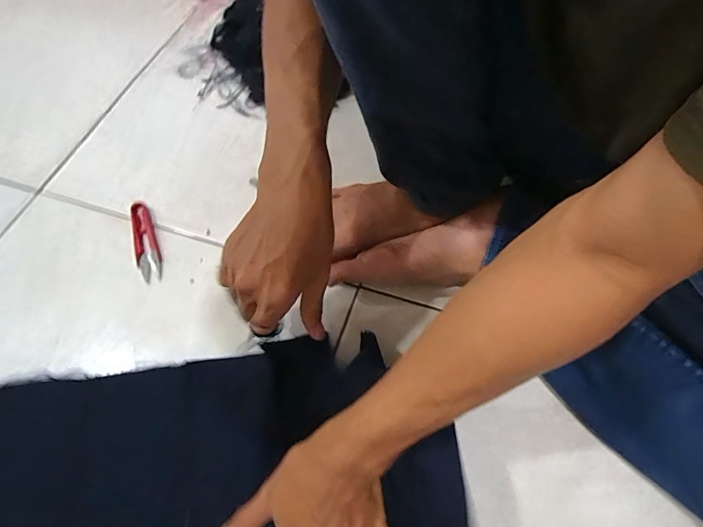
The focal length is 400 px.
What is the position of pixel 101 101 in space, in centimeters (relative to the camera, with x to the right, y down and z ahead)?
(-33.1, -21.7, 57.9)

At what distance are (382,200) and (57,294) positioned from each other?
35.6cm

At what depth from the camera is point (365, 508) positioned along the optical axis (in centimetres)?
31.9

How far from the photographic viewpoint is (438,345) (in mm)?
267

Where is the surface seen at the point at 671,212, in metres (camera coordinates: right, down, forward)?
(0.144, -0.023, 0.169)

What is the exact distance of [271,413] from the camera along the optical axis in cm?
38.6

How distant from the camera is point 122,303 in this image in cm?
45.1

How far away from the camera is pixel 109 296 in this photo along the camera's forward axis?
1.497 feet

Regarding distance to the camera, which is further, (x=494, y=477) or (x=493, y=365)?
(x=494, y=477)

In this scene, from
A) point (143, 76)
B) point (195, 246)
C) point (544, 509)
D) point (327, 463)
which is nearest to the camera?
point (327, 463)

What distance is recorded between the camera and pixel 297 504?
12.46 inches

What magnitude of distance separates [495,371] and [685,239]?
12.4cm

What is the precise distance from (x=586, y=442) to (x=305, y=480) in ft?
0.860

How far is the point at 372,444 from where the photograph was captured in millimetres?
289

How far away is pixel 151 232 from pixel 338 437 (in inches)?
12.64

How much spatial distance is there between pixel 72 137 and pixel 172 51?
187 millimetres

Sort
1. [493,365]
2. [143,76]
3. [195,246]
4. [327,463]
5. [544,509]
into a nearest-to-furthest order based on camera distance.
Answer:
1. [493,365]
2. [327,463]
3. [544,509]
4. [195,246]
5. [143,76]

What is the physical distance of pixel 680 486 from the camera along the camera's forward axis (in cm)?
30.7

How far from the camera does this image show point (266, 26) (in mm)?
354

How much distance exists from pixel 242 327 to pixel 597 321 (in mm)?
330

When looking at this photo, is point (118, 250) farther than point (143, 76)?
No

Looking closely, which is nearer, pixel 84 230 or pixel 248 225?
pixel 248 225

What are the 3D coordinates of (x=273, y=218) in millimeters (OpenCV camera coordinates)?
(-58, -34, 315)
